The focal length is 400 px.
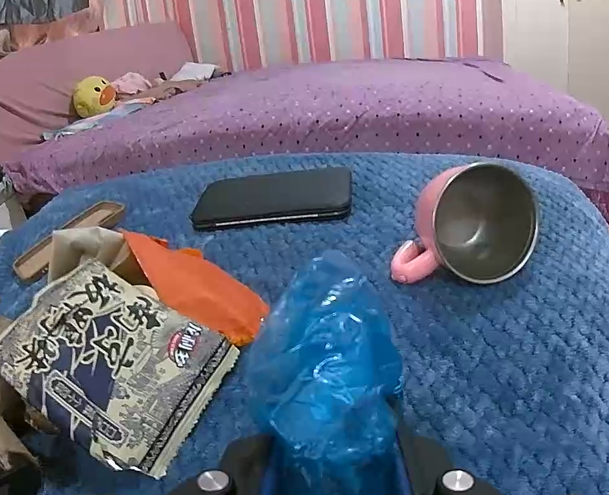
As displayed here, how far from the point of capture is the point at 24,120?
1.45 metres

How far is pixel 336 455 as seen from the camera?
83 mm

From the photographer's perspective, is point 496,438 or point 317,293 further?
point 496,438

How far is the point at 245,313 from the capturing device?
0.24 meters

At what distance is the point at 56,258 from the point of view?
0.24 meters

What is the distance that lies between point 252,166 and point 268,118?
0.60 m

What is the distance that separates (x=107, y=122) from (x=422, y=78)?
50.31 inches

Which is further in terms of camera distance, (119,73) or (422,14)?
(422,14)

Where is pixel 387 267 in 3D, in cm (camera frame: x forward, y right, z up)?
(28.0, 5.9, -1.4)

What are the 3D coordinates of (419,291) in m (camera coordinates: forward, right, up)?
(0.248, 0.073, -0.027)

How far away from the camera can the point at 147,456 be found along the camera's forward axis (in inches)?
6.31

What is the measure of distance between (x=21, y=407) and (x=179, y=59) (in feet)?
10.03

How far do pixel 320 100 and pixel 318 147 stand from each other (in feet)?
0.50

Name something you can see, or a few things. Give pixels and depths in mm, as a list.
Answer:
- tipped pink mug (474, 233): 270 mm
- crumpled blue plastic bag (324, 367): 99 mm
- wrapper (112, 367): 181 mm
- purple bed (331, 117): 961 mm
- blue blanket (556, 367): 175 mm
- black phone (273, 195): 379 mm

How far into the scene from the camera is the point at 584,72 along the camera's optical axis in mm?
1723

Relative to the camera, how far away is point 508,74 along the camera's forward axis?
4.421ft

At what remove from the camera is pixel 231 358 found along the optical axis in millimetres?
211

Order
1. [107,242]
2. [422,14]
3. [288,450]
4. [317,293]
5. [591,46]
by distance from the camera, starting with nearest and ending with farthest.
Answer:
[288,450], [317,293], [107,242], [591,46], [422,14]
